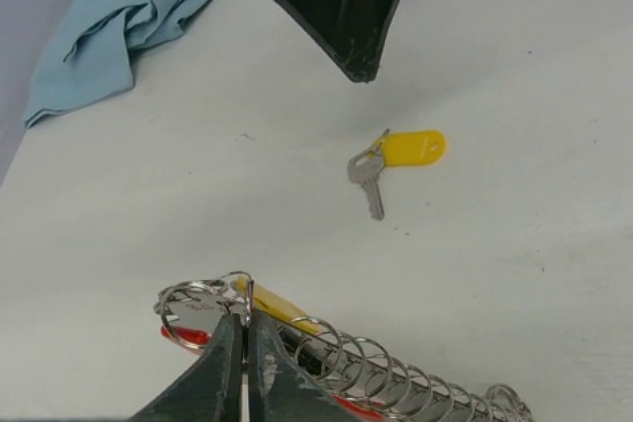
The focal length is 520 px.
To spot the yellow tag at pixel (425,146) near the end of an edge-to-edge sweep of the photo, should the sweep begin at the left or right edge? left
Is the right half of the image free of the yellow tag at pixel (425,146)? no
